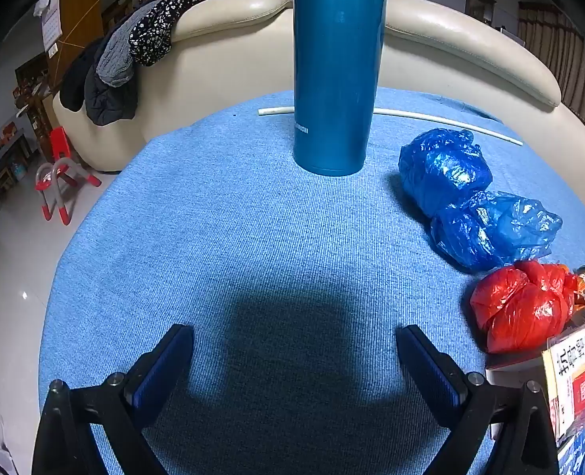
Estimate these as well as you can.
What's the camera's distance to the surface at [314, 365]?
10.2 cm.

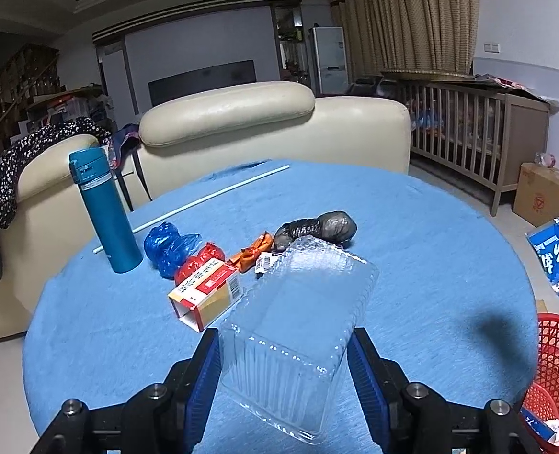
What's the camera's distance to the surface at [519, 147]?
143.0 cm.

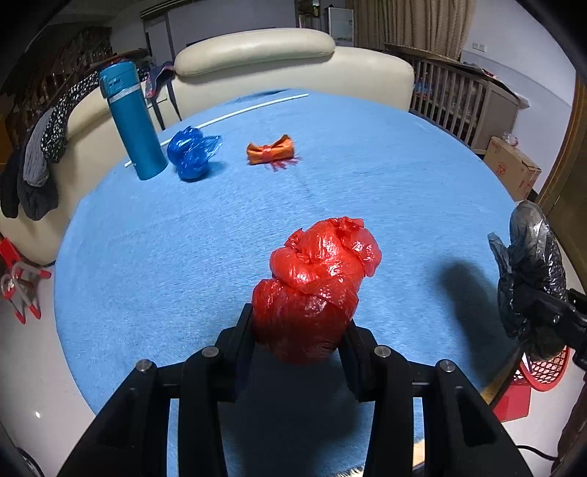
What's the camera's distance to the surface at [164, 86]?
49.6 cm.

